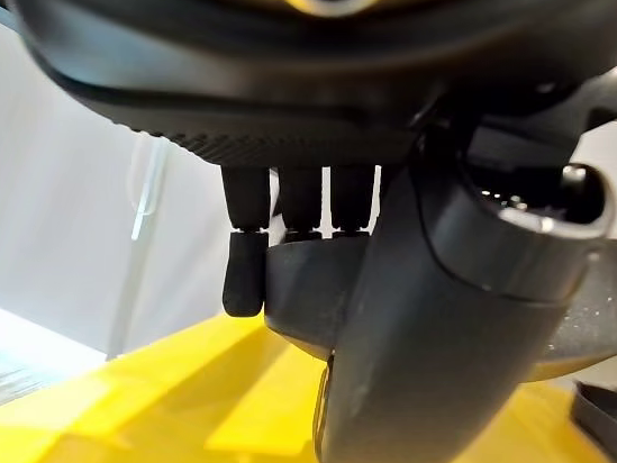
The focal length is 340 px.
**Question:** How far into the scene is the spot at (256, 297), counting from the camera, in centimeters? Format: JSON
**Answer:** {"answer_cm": 12.2}

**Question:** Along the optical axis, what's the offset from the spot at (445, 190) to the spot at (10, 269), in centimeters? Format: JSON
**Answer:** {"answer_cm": 87.8}

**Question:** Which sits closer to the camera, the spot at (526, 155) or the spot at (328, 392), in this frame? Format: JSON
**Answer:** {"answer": "spot at (526, 155)"}

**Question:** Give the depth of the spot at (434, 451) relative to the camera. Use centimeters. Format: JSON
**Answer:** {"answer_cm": 8.1}

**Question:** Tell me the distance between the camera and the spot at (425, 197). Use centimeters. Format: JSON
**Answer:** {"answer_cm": 6.0}

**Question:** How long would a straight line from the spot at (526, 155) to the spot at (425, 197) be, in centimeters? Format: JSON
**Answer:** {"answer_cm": 1.7}

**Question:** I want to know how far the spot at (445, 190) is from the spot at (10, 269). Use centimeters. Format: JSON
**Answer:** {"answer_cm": 119.2}

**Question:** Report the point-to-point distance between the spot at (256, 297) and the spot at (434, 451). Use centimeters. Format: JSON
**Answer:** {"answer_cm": 7.0}

